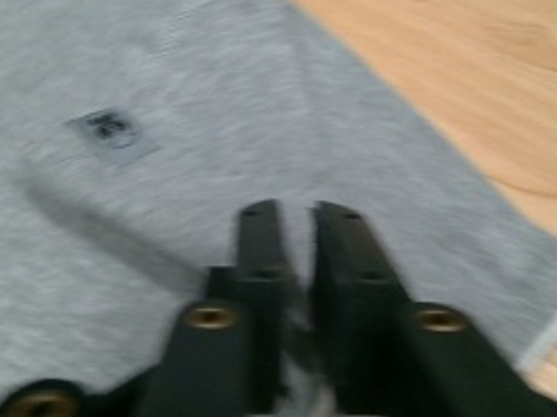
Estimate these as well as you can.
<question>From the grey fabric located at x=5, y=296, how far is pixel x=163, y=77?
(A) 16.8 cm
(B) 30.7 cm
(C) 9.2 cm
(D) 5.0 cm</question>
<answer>C</answer>
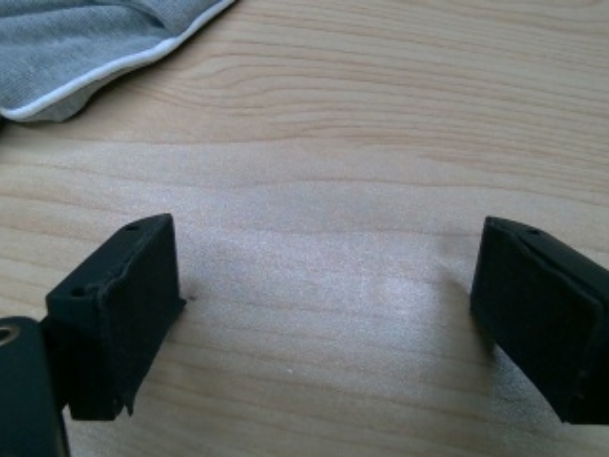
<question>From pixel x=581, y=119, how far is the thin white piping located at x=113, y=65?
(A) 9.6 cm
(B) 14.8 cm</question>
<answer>B</answer>
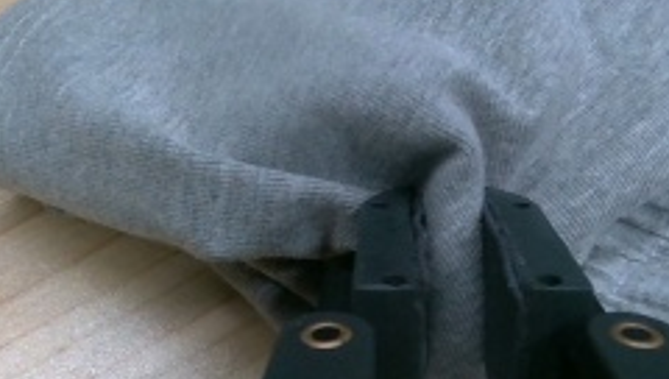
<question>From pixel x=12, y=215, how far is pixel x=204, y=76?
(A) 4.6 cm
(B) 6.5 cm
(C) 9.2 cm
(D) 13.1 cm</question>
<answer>B</answer>
